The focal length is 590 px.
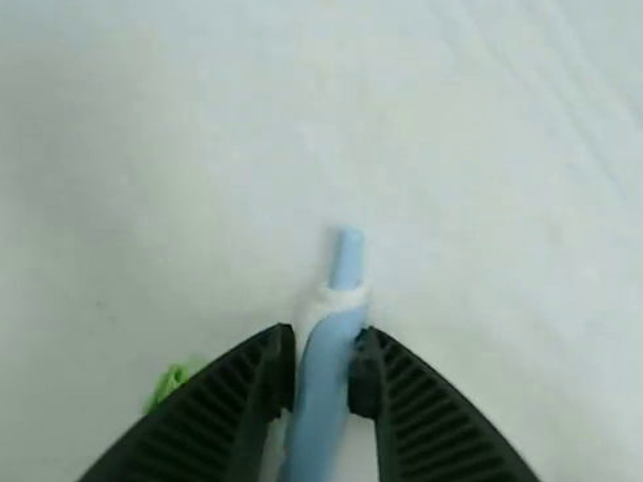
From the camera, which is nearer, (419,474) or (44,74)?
(419,474)

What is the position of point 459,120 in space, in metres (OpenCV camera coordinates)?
(0.031, -0.027, 0.132)

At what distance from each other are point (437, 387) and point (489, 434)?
0.049 ft

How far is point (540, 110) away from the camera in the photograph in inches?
5.01

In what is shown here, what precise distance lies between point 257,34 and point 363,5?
24mm

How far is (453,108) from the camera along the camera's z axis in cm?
13.1

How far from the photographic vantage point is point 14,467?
0.17m

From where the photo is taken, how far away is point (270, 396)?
0.392 feet

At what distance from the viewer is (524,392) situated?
0.14m

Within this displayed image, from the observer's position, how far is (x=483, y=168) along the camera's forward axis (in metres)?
0.13

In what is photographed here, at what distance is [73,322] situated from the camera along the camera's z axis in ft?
0.51

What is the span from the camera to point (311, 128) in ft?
0.45

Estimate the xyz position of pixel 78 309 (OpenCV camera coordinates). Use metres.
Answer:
(-0.063, 0.018, 0.155)

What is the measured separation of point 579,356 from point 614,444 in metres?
0.02

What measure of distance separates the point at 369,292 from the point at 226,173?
44 mm

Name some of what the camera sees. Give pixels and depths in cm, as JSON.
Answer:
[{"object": "blue pen", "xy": [344, 262], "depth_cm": 13.8}]

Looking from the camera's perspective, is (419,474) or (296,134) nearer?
(419,474)
